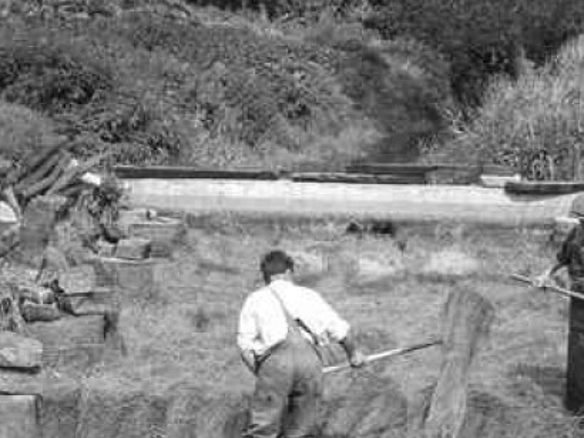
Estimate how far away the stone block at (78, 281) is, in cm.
1389.1
